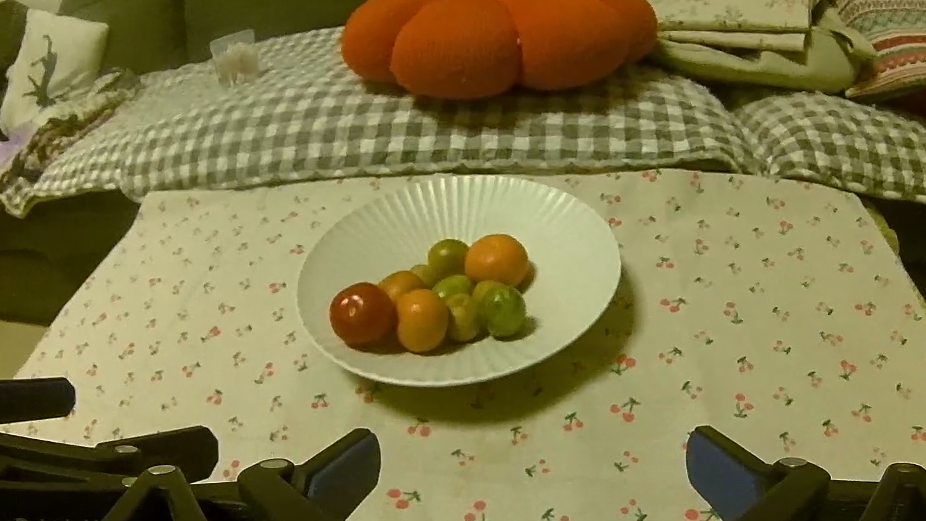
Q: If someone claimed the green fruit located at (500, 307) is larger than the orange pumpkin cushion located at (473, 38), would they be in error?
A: Yes
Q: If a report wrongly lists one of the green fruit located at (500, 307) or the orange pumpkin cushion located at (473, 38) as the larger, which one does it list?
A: The green fruit
